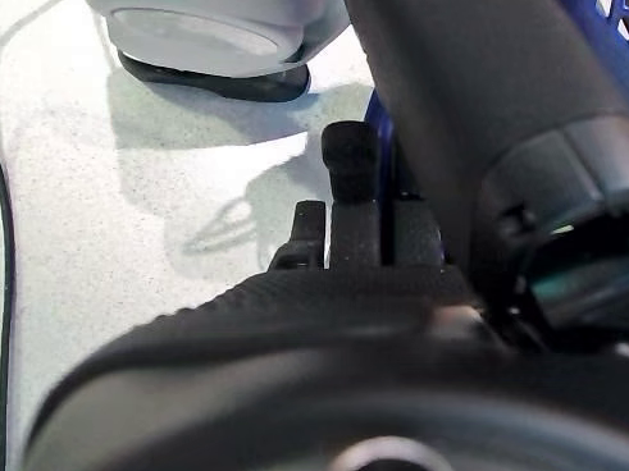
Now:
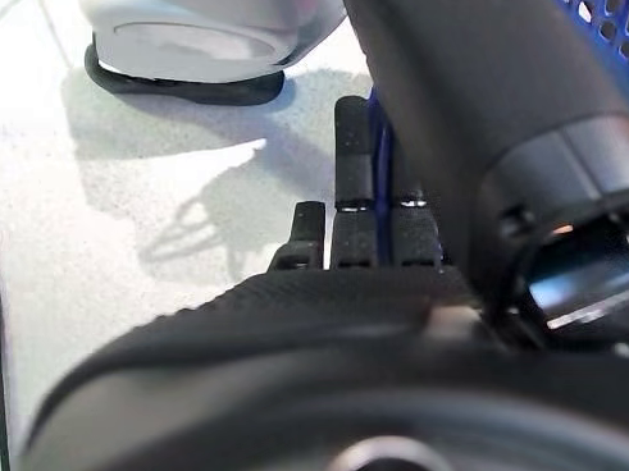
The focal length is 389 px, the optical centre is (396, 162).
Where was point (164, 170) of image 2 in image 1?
[183, 160]
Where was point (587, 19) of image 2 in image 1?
[626, 37]
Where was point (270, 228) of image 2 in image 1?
[280, 227]
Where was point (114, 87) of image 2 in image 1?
[144, 75]
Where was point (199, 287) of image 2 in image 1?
[205, 279]
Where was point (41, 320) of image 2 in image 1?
[51, 295]
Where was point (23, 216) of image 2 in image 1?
[45, 192]
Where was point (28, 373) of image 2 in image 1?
[33, 346]
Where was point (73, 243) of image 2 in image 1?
[89, 223]
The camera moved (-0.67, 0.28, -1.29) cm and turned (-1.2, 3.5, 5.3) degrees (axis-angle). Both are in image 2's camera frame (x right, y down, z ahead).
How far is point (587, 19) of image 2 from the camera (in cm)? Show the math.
Same point in image 1: (626, 37)
Lens distortion: small
Without the rotation = (626, 37) rotated by (1.2, -3.5, -5.3) degrees = (584, 13)
Shift in y = 13 − 19 = -6 px, too small to triangulate
Depth ≈ 32.1 cm
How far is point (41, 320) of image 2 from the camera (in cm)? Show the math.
Same point in image 1: (51, 295)
Lens distortion: small
Without the rotation = (51, 295) rotated by (1.2, -3.5, -5.3) degrees = (24, 327)
Shift in x = 24 − 41 = -17 px
Pixels from centre = 24 − 396 = -372 px
Depth = (focal length × move right − pixels from centre × move ahead) / shift = (389 × (-0.67) − (-372) × (-1.29)) / (-17) = (-260.63 − 479.88) / (-17) = -740.51 / (-17) = 43.6 cm
